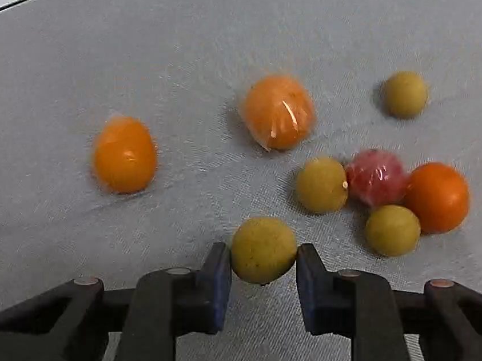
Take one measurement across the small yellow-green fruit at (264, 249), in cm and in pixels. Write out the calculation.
Actual span ≈ 2.4 cm
Endpoints: (264, 217), (264, 284)
Apparent span = 284 − 217 = 67 px
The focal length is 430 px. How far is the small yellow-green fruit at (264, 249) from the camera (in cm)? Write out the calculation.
Depth = focal length × actual span / apparent span = 430 × 2.4 / 67 = 15.4 cm
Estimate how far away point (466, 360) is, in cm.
6.1
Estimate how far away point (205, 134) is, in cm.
23.3
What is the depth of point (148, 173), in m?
0.210
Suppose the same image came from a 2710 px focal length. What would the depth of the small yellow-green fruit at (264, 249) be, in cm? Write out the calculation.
Depth = focal length × actual span / apparent span = 2710 × 2.4 / 67 = 97.1 cm
